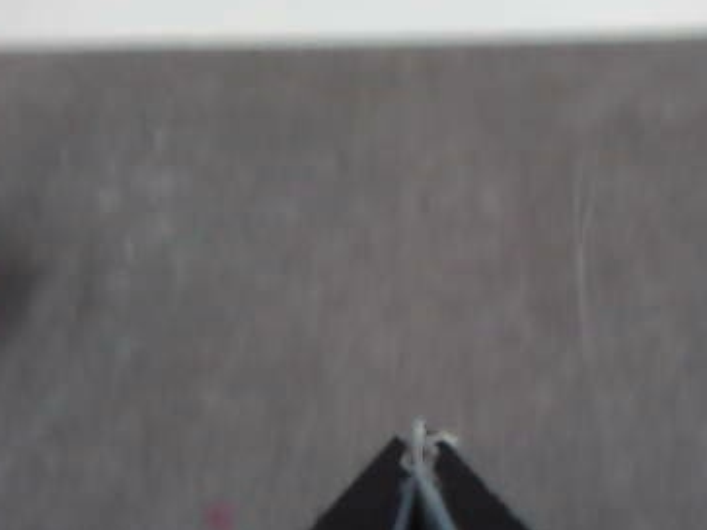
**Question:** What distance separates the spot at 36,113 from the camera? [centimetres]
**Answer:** 63.5 cm

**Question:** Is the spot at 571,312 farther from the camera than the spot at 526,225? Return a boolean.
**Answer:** false

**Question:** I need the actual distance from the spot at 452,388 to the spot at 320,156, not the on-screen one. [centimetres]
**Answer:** 23.5 cm

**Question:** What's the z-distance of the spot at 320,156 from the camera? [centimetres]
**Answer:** 56.9 cm

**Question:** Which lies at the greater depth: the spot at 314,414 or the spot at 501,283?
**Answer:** the spot at 501,283

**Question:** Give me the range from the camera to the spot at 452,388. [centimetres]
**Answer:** 38.0 cm

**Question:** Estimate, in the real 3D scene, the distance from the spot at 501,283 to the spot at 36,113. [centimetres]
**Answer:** 36.9 cm

